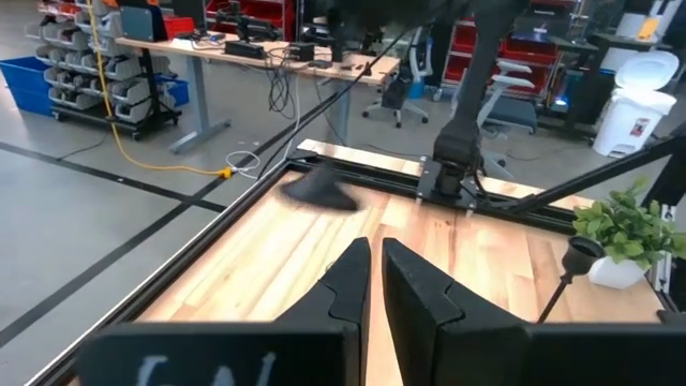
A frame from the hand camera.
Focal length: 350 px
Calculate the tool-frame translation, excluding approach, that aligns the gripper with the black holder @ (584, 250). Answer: Right: 21.4 centimeters and down: 10.3 centimeters
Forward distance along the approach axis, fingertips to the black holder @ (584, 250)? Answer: 19.1 centimeters
